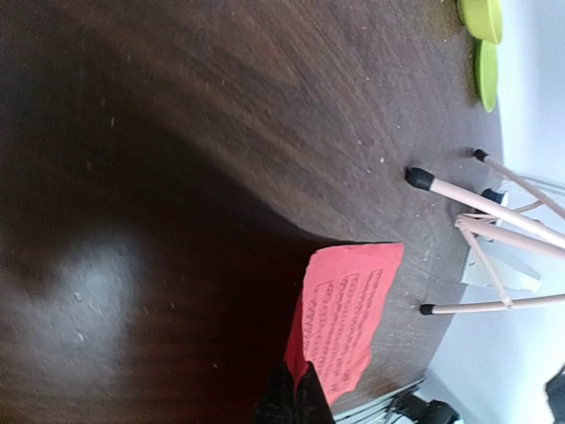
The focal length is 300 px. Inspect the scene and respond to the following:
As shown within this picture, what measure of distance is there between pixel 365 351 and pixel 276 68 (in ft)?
1.071

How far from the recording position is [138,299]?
0.130m

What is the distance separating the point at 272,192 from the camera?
170 mm

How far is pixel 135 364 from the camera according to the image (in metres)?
0.136

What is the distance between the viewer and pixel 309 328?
23.7 centimetres

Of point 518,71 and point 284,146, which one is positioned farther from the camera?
point 518,71

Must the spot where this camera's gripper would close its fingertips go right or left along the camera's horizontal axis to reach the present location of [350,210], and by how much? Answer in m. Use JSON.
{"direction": "right", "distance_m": 0.046}

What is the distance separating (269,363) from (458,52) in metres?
0.429

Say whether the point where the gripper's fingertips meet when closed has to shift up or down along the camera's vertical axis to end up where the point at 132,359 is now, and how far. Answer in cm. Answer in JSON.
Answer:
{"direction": "down", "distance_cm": 2.2}

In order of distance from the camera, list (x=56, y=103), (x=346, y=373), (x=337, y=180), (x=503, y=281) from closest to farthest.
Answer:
(x=56, y=103) < (x=337, y=180) < (x=346, y=373) < (x=503, y=281)

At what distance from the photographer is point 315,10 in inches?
5.91

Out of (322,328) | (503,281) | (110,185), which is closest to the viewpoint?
(110,185)

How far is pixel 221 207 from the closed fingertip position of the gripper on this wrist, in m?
0.091

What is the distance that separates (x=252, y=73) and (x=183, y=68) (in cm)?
3.8

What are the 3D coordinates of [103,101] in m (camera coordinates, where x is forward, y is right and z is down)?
(0.096, -0.074, -0.048)

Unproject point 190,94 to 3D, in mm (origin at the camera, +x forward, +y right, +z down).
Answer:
(121, -45, -57)

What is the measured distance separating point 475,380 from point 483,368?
0.042 m

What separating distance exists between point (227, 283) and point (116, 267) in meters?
0.066

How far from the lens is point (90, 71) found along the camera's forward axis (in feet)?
0.289

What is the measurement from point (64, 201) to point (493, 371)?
101.4 cm

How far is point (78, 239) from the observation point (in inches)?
4.09

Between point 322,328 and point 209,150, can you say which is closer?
point 209,150

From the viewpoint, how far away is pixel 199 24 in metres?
0.111

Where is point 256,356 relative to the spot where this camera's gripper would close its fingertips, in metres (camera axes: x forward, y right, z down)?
(0.110, -0.026, 0.046)

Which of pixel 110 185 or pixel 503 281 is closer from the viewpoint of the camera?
pixel 110 185

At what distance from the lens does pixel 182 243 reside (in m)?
0.140

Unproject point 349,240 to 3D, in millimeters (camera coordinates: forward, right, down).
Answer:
(240, 48, 16)
